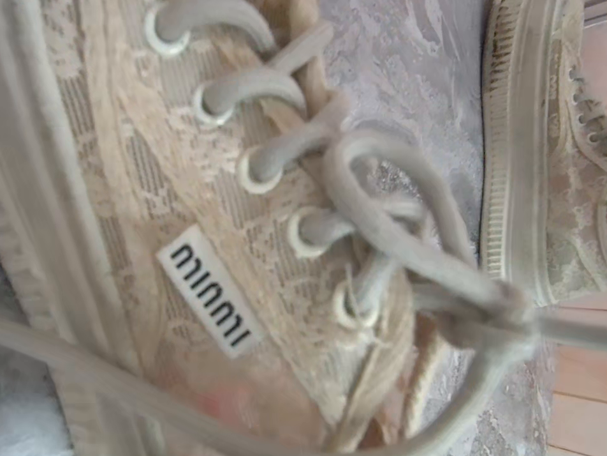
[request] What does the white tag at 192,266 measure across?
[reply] around 0.4in
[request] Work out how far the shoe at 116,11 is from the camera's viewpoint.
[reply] around 3.6in
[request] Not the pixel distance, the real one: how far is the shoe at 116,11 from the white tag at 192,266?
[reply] around 2.1in
